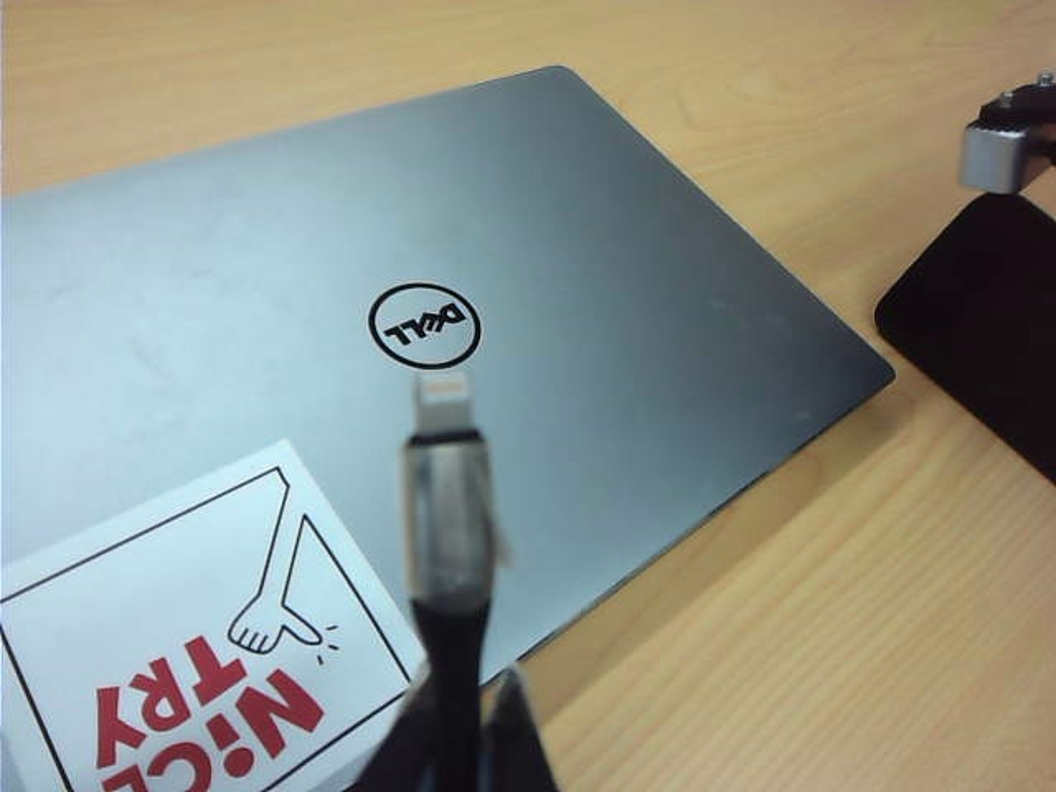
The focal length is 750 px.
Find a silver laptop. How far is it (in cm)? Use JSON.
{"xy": [225, 301], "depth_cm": 25.6}
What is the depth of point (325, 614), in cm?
20.4
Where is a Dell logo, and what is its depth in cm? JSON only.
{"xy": [423, 322], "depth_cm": 27.1}
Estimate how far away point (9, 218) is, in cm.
25.4
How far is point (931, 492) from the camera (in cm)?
30.5
